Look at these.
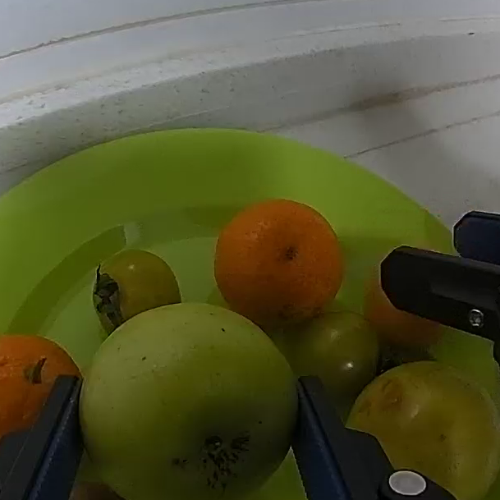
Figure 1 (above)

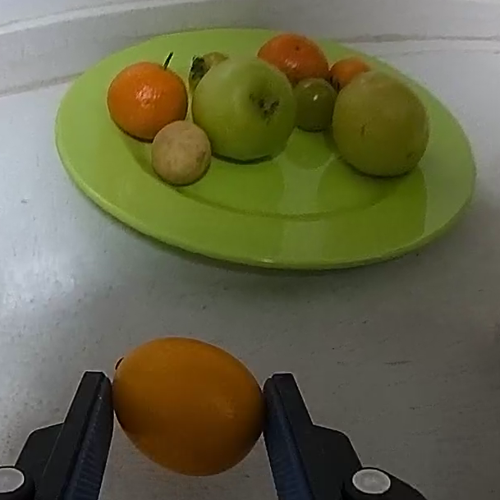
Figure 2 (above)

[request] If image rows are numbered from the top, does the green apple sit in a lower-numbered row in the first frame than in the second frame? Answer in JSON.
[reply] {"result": "no"}
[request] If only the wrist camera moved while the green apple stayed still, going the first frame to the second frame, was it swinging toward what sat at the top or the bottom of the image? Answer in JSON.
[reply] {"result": "the bottom"}
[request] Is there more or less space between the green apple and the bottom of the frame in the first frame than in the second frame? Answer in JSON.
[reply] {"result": "less"}
